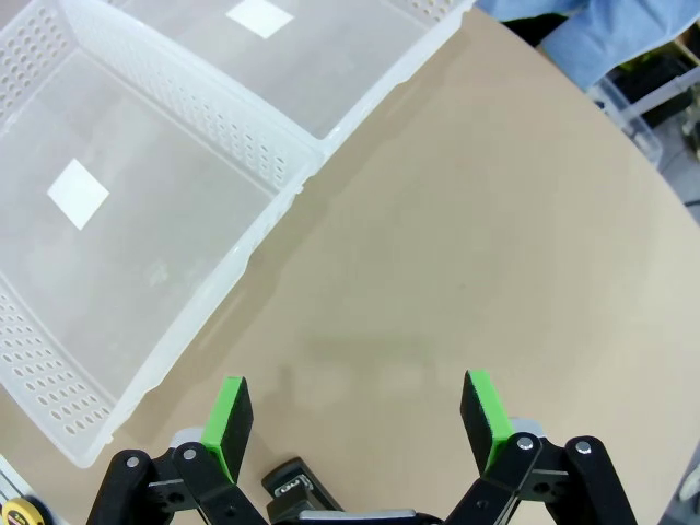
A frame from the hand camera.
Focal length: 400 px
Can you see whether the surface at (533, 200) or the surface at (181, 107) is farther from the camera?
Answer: surface at (533, 200)
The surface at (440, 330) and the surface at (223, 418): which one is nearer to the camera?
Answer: surface at (223, 418)
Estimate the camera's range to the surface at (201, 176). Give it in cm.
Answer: 25.9
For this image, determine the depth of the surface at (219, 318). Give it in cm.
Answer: 25.1
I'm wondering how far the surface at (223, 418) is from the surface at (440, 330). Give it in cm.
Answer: 19.1
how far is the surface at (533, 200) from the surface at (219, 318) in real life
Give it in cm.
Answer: 25.7
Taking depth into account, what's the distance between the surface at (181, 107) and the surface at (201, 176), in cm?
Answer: 5.3
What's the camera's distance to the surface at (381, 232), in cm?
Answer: 27.6
